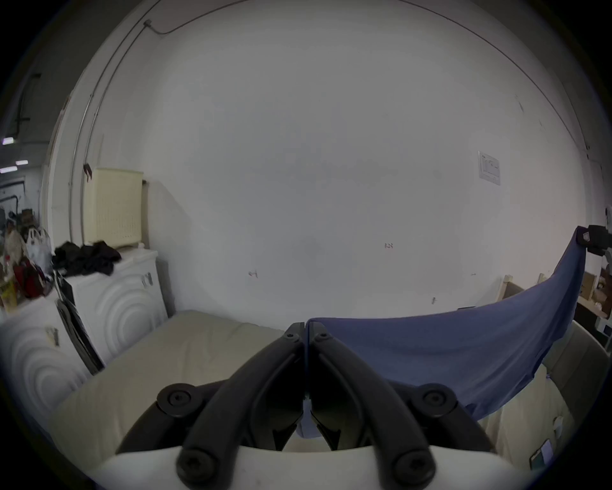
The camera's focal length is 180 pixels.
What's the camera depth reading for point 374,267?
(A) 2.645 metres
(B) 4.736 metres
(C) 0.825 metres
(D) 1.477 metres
C
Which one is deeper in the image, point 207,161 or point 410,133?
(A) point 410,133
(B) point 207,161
B
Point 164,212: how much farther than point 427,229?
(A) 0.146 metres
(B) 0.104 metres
A
